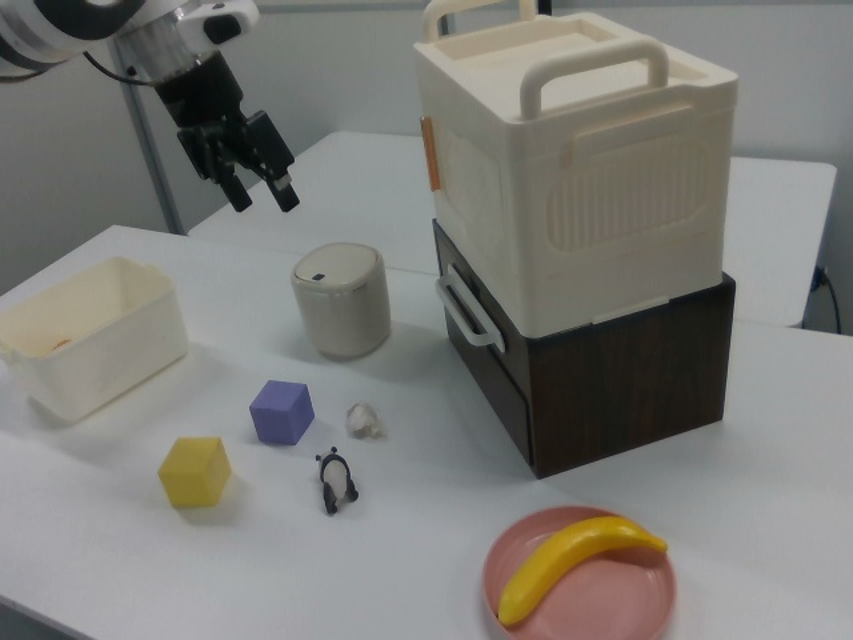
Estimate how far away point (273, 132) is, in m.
0.799
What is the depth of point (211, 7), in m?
0.766
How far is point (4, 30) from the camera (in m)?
0.677
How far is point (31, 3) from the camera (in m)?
0.647
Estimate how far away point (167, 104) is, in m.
0.800
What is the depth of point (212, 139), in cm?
83.9
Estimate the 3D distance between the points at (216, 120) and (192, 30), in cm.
9.0
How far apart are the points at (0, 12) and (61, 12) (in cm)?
5.8
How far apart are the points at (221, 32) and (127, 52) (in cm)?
9.4
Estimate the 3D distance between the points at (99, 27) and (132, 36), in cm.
7.1
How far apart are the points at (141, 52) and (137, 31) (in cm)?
2.0
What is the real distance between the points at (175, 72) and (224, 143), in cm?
8.1
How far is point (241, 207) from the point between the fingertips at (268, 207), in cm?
4.4
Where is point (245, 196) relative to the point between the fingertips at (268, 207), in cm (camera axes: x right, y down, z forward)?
-3.1, -1.6, 2.9
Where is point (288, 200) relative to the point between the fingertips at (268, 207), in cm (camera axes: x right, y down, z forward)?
3.0, 0.0, -4.9
